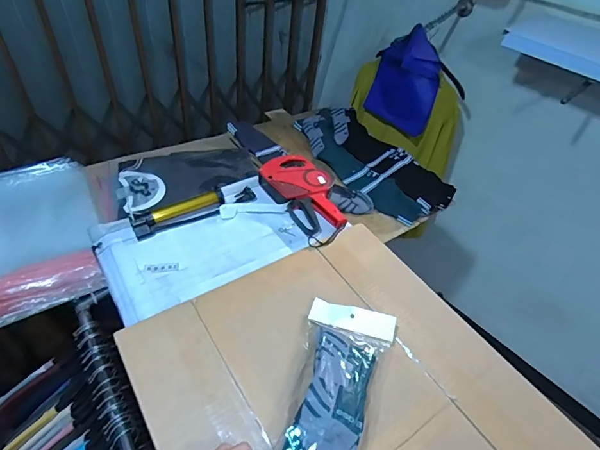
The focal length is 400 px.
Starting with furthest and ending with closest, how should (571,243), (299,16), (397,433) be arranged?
1. (299,16)
2. (571,243)
3. (397,433)

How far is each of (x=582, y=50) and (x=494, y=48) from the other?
267mm

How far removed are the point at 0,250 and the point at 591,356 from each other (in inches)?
73.69

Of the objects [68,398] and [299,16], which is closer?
[68,398]

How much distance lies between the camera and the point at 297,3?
193.6 centimetres

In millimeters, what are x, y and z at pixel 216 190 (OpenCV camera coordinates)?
(-174, -72, 828)

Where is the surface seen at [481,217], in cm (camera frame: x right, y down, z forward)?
(77.3, -3.1, 169.5)

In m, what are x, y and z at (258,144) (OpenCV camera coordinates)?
(-0.124, -0.240, 1.185)

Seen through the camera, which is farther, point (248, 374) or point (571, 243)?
point (571, 243)

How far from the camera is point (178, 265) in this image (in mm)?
730

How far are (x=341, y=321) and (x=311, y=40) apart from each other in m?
1.823

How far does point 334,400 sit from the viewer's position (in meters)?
0.527

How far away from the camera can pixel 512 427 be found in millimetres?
560

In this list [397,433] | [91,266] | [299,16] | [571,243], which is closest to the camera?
[397,433]

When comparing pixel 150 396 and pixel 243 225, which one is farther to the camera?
pixel 243 225

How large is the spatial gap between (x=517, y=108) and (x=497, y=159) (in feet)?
0.672

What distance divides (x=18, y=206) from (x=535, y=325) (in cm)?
181.9

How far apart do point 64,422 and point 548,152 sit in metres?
1.645

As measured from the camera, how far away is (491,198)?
1640 millimetres

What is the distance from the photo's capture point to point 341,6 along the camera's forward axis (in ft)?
6.091

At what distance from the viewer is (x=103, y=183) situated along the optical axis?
1.003m

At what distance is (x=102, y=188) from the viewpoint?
98.5 cm

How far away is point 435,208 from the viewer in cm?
109.5
